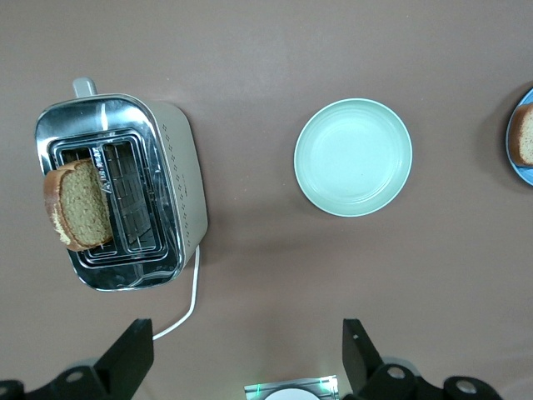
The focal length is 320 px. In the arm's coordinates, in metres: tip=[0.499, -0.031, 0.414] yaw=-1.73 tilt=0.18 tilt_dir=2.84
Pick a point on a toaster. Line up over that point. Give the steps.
Toaster: pixel (137, 142)
Where the gripper would land: (269, 176)
Gap right in the picture ~ -0.151 m
Gap up in the picture ~ 0.076 m
Picture right, in the arm's axes = (cos(yaw), sin(yaw)) = (cos(-1.73), sin(-1.73)) = (-0.159, -0.987)
Picture up, in the arm's axes = (-sin(yaw), cos(yaw)) = (0.987, -0.159)
Move = gap right * picture right + gap up * picture up = -0.151 * (-0.159, -0.987) + 0.076 * (0.987, -0.159) = (0.099, 0.137) m
Goal = tip + move = (0.499, -0.031) + (0.099, 0.137) = (0.598, 0.106) m
Length of the move = sqrt(0.099**2 + 0.137**2) = 0.169 m
Lined up before moving (within 0.02 m)? 0.169 >= 0.02, so no
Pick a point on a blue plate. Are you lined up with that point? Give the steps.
Blue plate: pixel (354, 149)
Where the gripper would land: (269, 176)
Gap right in the picture ~ 0.147 m
Gap up in the picture ~ 0.046 m
Picture right, in the arm's axes = (cos(yaw), sin(yaw)) = (cos(-1.73), sin(-1.73)) = (-0.159, -0.987)
Picture up, in the arm's axes = (-sin(yaw), cos(yaw)) = (0.987, -0.159)
Move = gap right * picture right + gap up * picture up = 0.147 * (-0.159, -0.987) + 0.046 * (0.987, -0.159) = (0.022, -0.152) m
Goal = tip + move = (0.499, -0.031) + (0.022, -0.152) = (0.521, -0.183) m
Length of the move = sqrt(0.022**2 + (-0.152)**2) = 0.154 m
Lined up (within 0.02 m)? 0.154 >= 0.02, so no
